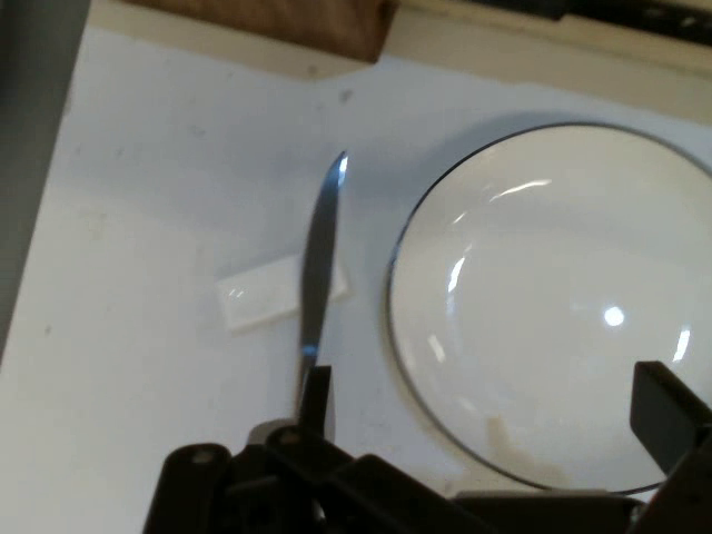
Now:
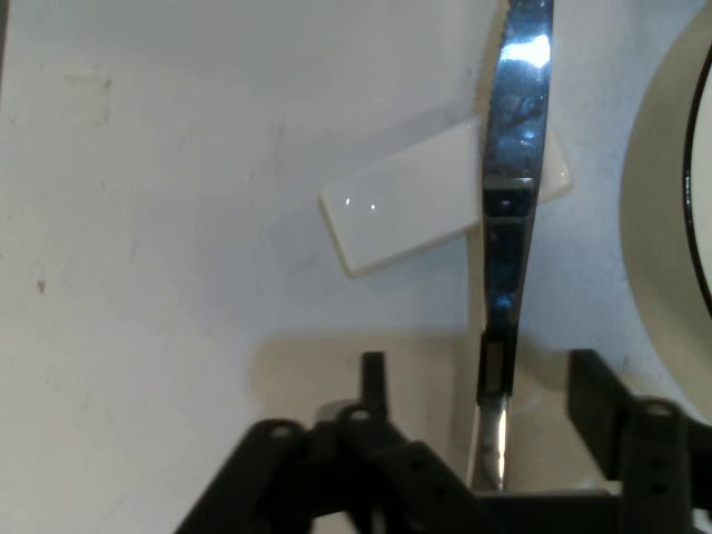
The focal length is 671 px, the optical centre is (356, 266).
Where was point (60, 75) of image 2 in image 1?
[77, 207]
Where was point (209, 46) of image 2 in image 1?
[166, 200]
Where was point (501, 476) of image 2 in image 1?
hidden
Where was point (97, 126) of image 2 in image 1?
[94, 238]
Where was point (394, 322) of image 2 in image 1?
[250, 364]
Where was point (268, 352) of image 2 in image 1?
[176, 378]
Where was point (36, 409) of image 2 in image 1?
[29, 407]
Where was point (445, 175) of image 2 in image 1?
[282, 282]
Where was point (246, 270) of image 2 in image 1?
[169, 329]
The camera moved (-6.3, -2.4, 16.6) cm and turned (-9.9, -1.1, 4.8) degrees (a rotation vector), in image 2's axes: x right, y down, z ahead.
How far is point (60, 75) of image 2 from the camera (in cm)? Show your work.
Match in image 1: (77, 207)
Lens distortion: small
Without the rotation = (77, 207) rotated by (9.9, 1.1, -4.8) degrees = (76, 112)
Disparity in y = 112 - 75 = 37 px
Pixels from centre = 112 - 266 = -154 px
Depth = (focal length * move down - pixels from centre * move ahead) / disparity = (671 * (-2.4) - (-154) * 16.6) / 37 = (-1610.4 - (-2556.4)) / 37 = 946 / 37 = 25.6 cm
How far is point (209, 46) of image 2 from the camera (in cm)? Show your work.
Match in image 1: (166, 200)
Lens distortion: small
Without the rotation = (166, 200) rotated by (9.9, 1.1, -4.8) degrees = (164, 97)
Disparity in y = 97 - 46 = 51 px
Pixels from centre = 97 - 266 = -169 px
Depth = (focal length * move down - pixels from centre * move ahead) / disparity = (671 * (-2.4) - (-169) * 16.6) / 51 = (-1610.4 - (-2805.4)) / 51 = 1195 / 51 = 23.4 cm
